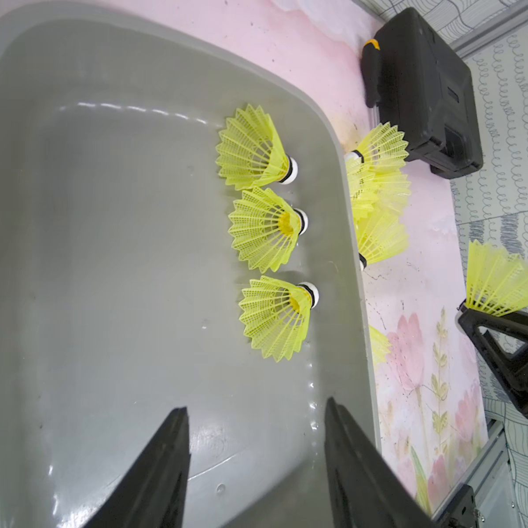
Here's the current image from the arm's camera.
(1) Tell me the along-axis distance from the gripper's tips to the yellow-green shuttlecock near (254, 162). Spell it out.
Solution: Two hundred two millimetres.
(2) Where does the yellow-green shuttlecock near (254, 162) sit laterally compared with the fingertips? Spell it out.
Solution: Left three millimetres.
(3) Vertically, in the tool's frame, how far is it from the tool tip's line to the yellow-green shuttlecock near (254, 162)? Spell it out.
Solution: Up forty-one millimetres.
